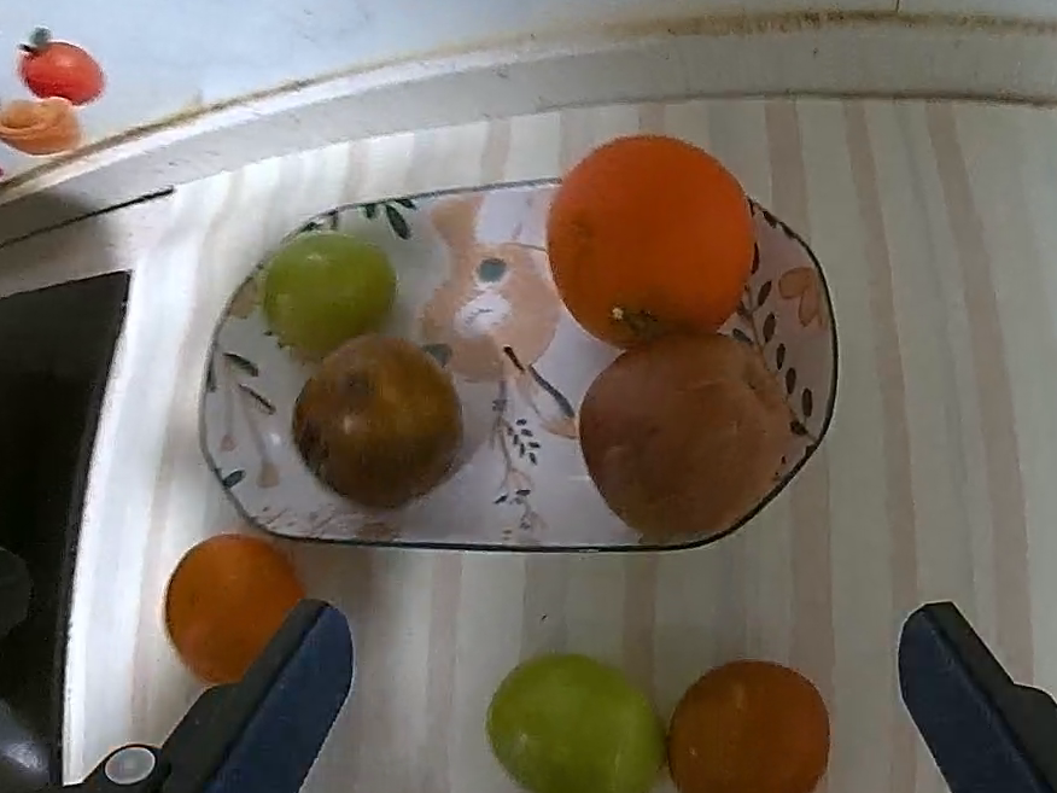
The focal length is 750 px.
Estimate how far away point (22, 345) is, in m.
0.370
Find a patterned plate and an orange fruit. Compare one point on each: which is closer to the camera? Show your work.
Patterned plate: pixel (477, 301), depth ≈ 31.9 cm
Orange fruit: pixel (650, 240), depth ≈ 23.8 cm
Depths: 23.8 < 31.9
Answer: orange fruit
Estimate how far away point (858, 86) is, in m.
0.332
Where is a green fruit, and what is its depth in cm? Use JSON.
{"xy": [570, 726], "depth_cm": 21.6}
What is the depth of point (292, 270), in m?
0.282
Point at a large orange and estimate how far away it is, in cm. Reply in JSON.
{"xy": [235, 589], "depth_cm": 25.3}
